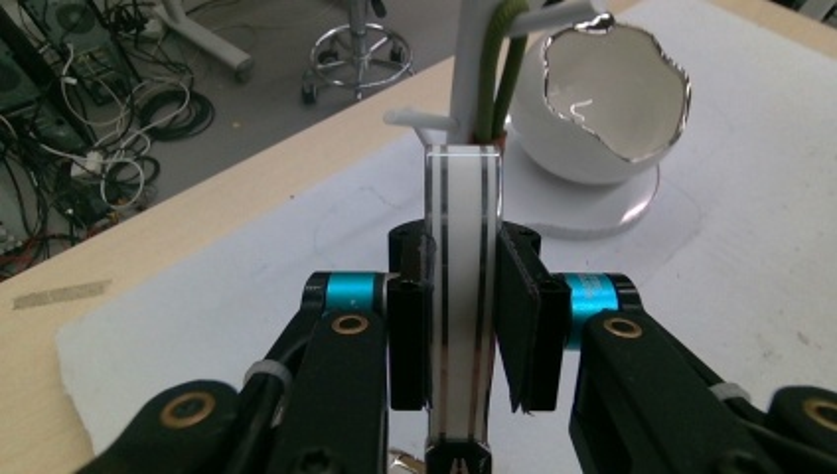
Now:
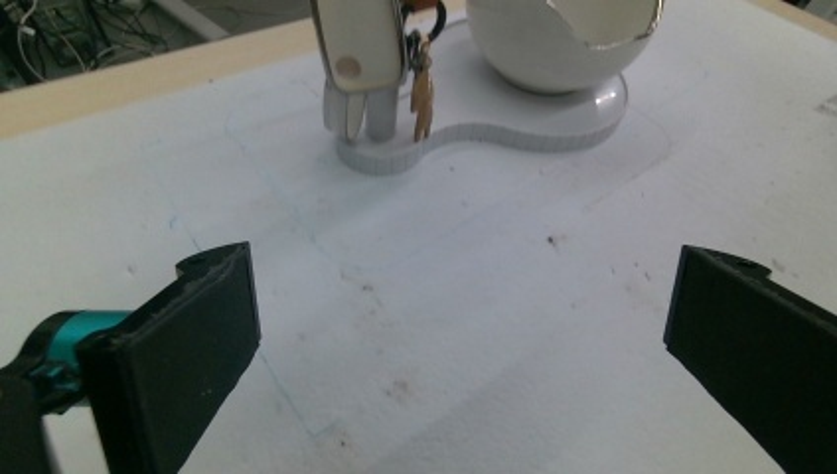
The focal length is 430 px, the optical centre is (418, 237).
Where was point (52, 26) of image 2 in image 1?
[88, 70]
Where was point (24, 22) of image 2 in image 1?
[66, 73]
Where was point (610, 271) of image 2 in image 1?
hidden
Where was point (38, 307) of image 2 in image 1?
hidden
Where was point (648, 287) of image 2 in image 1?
hidden
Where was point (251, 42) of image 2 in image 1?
[312, 138]
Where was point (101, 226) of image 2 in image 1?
[238, 355]
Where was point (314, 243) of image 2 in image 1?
hidden
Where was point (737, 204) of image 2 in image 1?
[764, 276]
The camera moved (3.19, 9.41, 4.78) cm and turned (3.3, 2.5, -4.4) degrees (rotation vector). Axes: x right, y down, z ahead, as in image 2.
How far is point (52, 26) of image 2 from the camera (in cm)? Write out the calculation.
Match in image 1: (88, 70)
Lens distortion: small
With the camera's turn undone = (88, 70) rotated by (-3.3, -2.5, 4.4) degrees = (78, 67)
Shift in y = 67 - 26 = 41 px
Pixels from centre = 67 - 237 = -170 px
Depth = (focal length · move down - pixels from centre · move ahead) / shift = (430 · 9.41 - (-170) · 4.78) / 41 = (4046.3 - (-812.6)) / 41 = 4858.9 / 41 = 118.5 cm
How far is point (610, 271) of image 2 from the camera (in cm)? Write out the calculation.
Match in image 1: hidden, so can't triangulate
Estimated depth ≈ 25.2 cm
